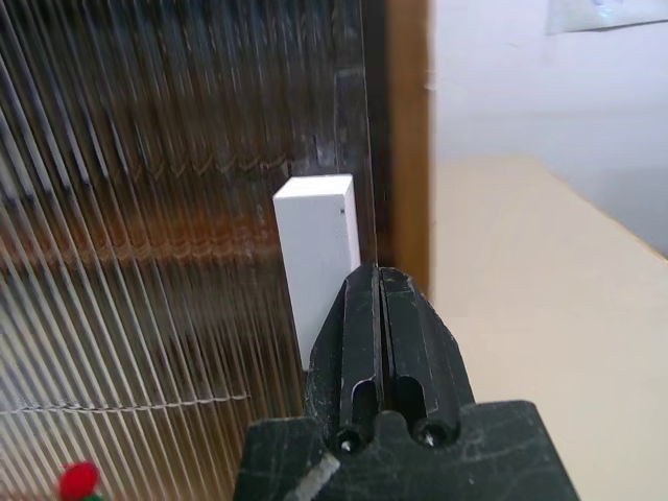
Seen from the camera, which is farther off, the spot at <573, 40> or the spot at <246, 237>?
=> spot at <573, 40>
From this vantage point, how far off is the spot at <163, 394>? In centimetres, please. A rough figure will do. Leave out the unit.
=> 17
The spot at <58, 330>: how much farther than the spot at <102, 80>? In centimetres, please. A rough figure will do. Leave out the unit.
=> 5
